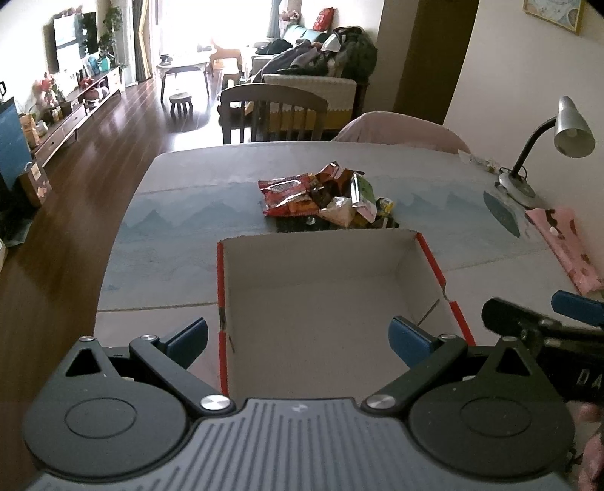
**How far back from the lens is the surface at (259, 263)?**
Approx. 0.37 m.

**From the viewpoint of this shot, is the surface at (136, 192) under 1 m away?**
Yes.

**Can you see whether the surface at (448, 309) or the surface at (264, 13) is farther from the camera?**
The surface at (264, 13).

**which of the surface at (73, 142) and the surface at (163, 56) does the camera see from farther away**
The surface at (163, 56).

